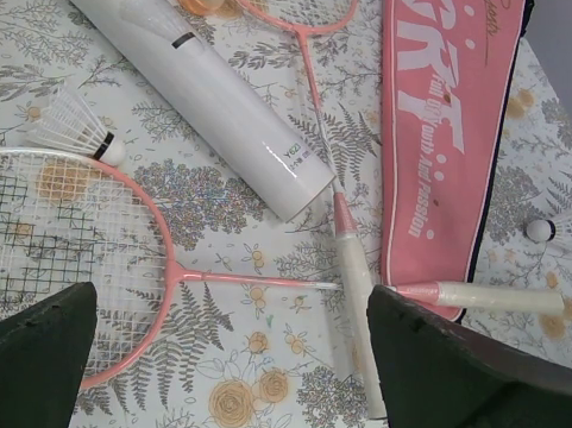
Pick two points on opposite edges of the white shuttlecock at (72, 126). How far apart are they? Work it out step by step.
Physical size ≈ 7.6 cm
Opposite edges: (44, 109), (123, 158)
Size in the image = √((123 - 44)² + (158 - 109)²) = 93 px
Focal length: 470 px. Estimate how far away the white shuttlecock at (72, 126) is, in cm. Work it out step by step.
Distance = focal length × physical size / size in the image = 470 × 7.6 / 93 = 38.4 cm
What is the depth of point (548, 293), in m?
0.498
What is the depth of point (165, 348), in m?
0.384
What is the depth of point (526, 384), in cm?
7.1
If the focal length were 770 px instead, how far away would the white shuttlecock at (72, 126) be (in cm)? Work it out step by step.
Distance = focal length × physical size / size in the image = 770 × 7.6 / 93 = 62.9 cm
